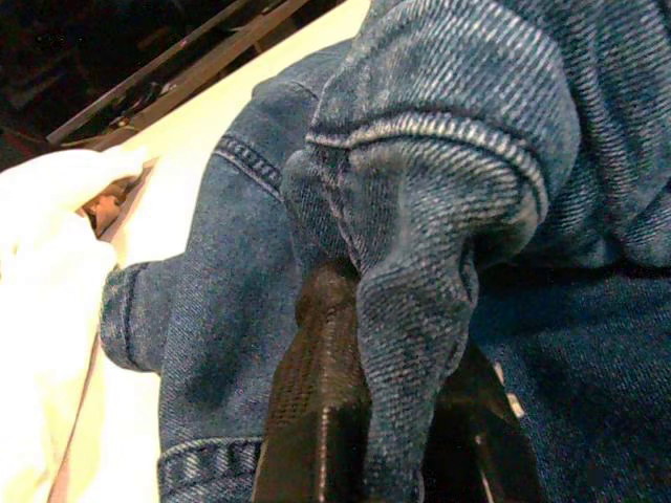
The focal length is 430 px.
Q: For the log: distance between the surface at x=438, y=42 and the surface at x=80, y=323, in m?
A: 0.293
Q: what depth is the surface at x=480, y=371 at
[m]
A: 0.063
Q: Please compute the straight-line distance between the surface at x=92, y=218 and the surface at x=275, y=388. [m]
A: 0.389
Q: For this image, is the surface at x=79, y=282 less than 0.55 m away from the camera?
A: yes
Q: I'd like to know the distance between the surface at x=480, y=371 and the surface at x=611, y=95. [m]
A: 0.046
